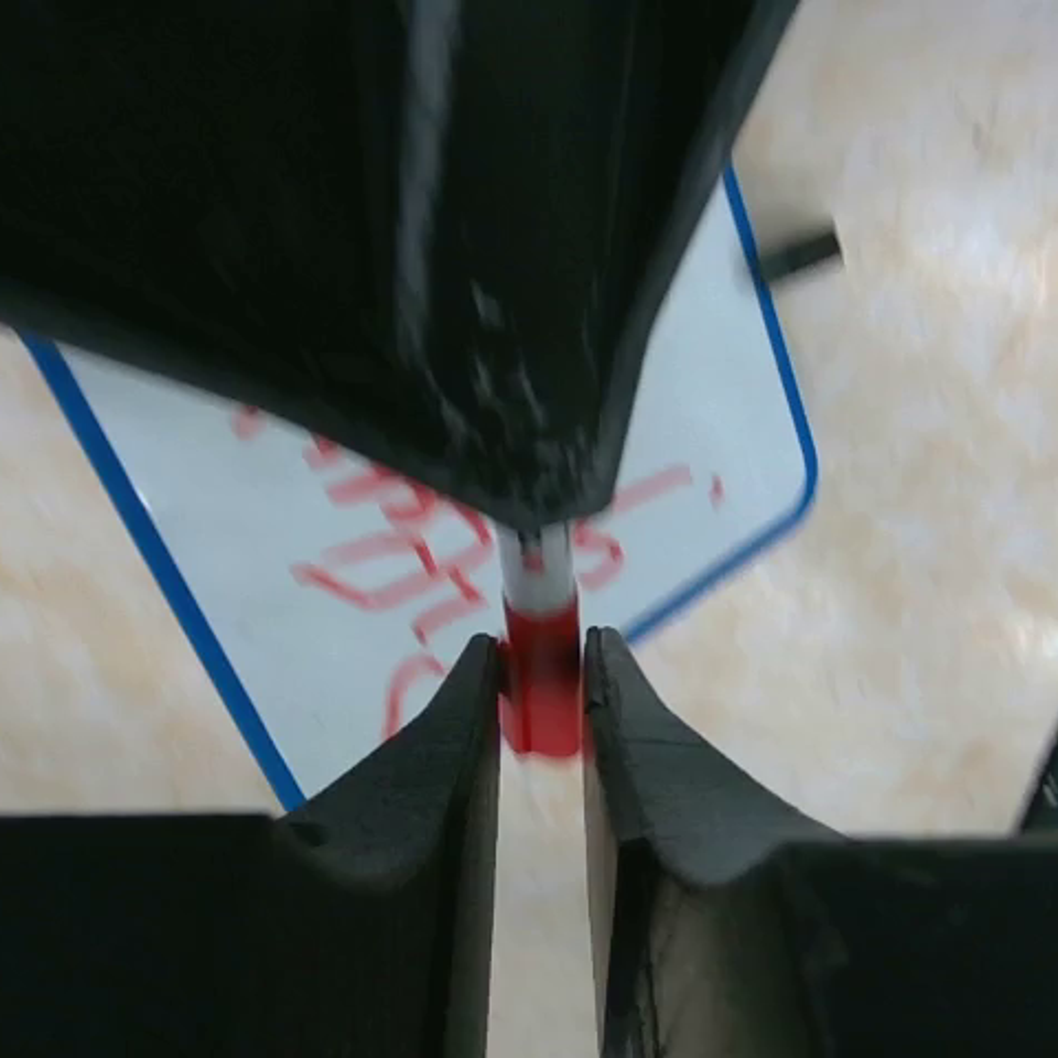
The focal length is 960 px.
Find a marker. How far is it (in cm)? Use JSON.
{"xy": [541, 710], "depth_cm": 14.6}
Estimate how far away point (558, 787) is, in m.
0.45
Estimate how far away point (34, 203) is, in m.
0.06
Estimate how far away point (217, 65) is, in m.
0.06
